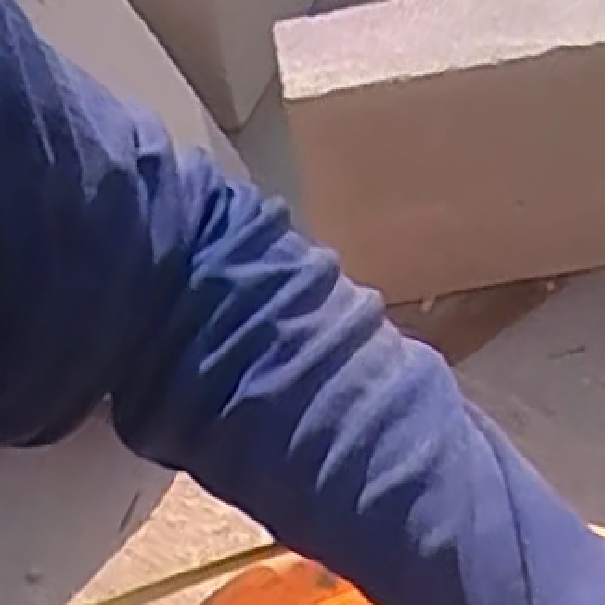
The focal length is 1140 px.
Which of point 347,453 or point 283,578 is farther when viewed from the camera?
point 283,578

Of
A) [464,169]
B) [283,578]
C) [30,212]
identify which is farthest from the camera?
[464,169]

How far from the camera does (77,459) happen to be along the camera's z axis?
0.757 meters

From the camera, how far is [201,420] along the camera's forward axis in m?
0.364

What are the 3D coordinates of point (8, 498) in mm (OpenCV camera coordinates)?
(-191, 128, 750)

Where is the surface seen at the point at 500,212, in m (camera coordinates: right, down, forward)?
(0.135, -0.061, 0.784)

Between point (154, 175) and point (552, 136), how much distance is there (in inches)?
17.13

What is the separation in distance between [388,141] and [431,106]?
1.37 inches

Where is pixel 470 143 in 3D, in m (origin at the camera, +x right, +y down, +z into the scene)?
(0.107, -0.100, 0.735)

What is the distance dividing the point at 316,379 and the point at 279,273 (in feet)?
0.123

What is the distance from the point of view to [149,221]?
350mm

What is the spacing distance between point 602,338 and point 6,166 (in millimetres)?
559

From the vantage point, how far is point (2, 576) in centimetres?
71.5

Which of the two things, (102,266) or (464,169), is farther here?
(464,169)

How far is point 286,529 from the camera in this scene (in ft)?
1.249

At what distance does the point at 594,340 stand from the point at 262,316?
0.468 m

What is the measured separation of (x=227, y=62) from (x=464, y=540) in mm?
562

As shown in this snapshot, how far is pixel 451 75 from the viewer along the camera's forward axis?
68.1 cm

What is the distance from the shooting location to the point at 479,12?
2.251 ft

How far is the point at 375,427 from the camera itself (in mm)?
343

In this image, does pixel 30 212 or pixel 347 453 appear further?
pixel 347 453

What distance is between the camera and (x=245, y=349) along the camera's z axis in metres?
0.360

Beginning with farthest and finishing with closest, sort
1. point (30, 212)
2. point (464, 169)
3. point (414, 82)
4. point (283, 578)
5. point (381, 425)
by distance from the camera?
point (464, 169) → point (414, 82) → point (283, 578) → point (381, 425) → point (30, 212)
